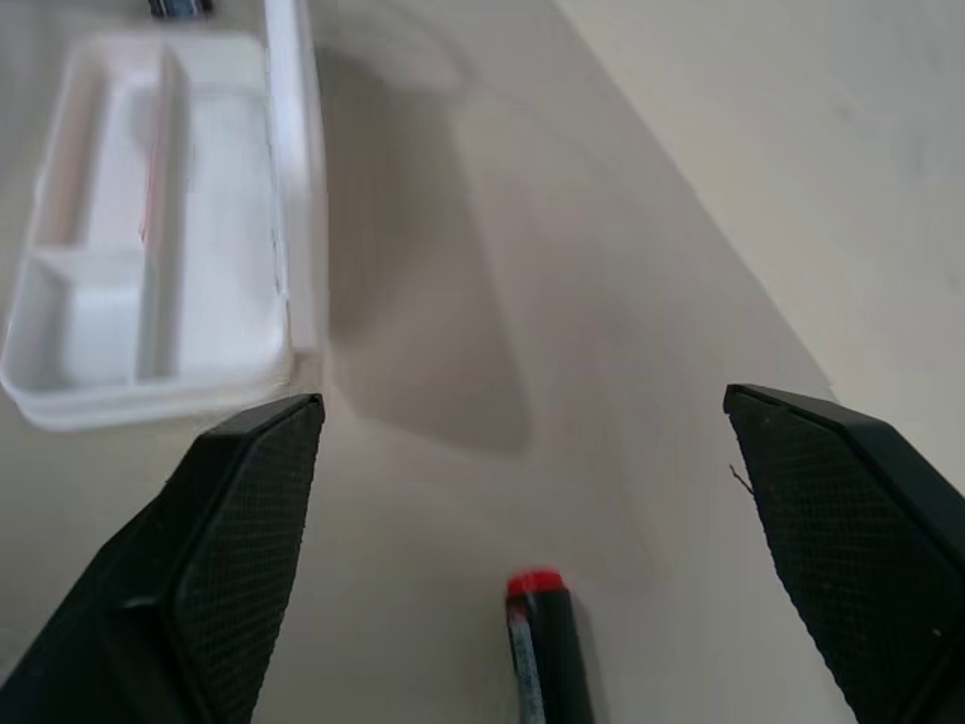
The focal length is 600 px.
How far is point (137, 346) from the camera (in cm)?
20.1
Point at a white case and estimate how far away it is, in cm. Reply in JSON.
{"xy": [169, 297], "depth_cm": 21.3}
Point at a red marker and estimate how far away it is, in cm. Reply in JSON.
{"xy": [545, 641], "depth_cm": 15.3}
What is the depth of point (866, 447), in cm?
7.1
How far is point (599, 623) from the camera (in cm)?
16.0
